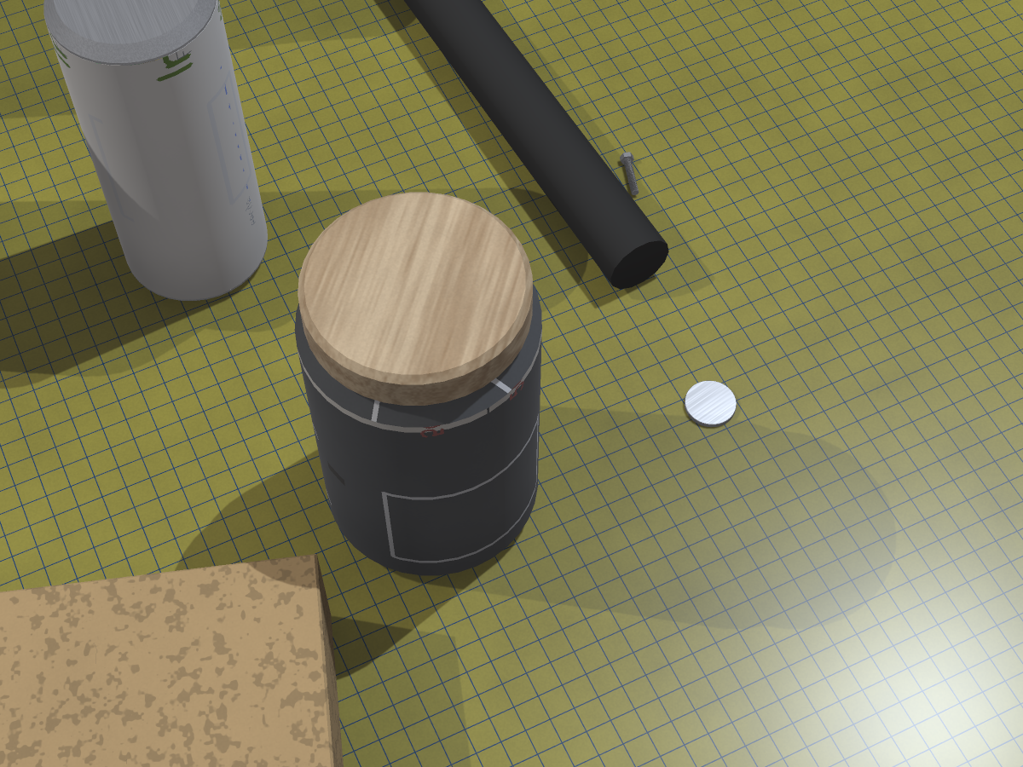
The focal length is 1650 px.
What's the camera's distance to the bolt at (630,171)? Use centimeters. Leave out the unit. 63.5
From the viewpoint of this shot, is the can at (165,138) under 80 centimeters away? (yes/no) yes
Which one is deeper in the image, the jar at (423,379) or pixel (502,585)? pixel (502,585)
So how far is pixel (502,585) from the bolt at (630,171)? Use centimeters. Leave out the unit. 17.9
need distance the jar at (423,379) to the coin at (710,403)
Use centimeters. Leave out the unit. 16.6
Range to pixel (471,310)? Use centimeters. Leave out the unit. 45.6
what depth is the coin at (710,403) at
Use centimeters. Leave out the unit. 58.2
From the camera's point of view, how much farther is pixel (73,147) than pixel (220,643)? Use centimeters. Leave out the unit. 16.0
